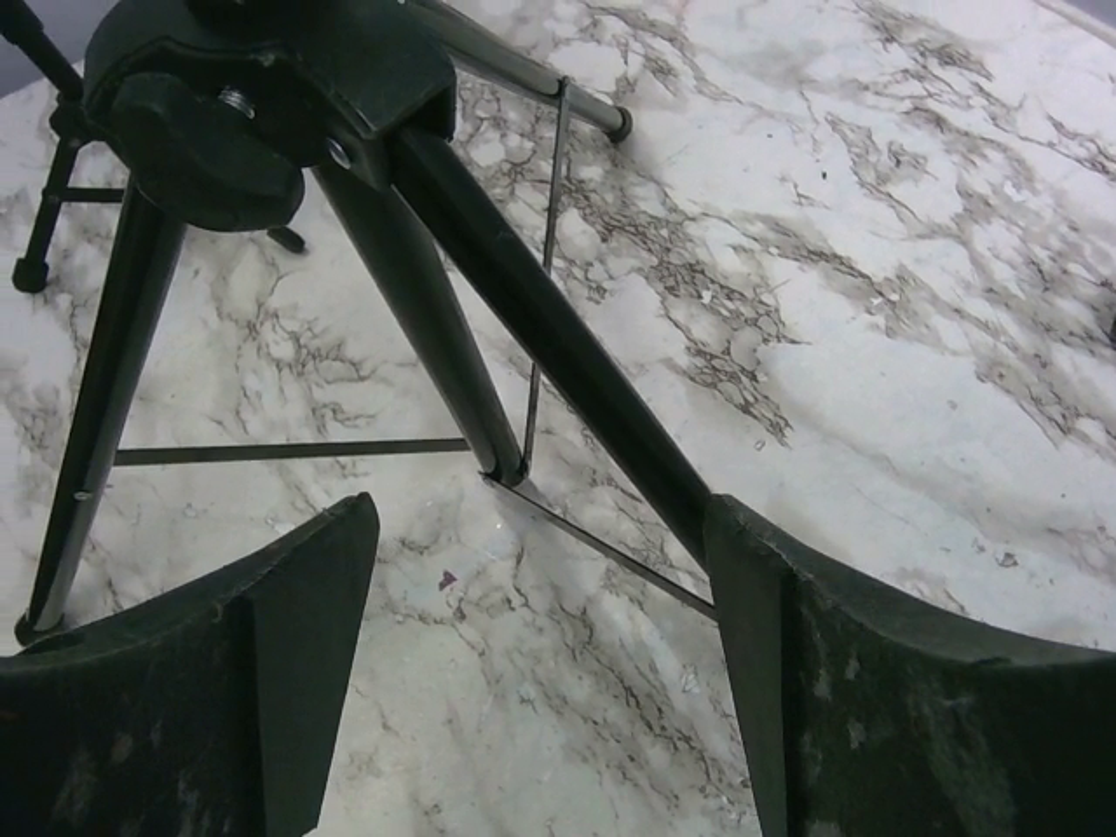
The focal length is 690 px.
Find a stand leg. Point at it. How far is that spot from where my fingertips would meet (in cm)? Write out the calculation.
Where the fingertips would meet: pixel (536, 513), depth ≈ 14.9 cm
Stand leg: pixel (396, 251), depth ≈ 17.8 cm
Forward = object depth − fingertip depth = 17.8 − 14.9 = 2.9 cm
Right of the fingertips ≈ -3.8 cm
Down from the fingertips ≈ -6.4 cm
Straight-line distance = √(forward² + right² + down²) = √(2.9² + (-3.8)² + (-6.4)²) = 8.0 cm
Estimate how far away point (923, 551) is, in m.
0.29
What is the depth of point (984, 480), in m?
0.30
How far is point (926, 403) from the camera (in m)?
0.32
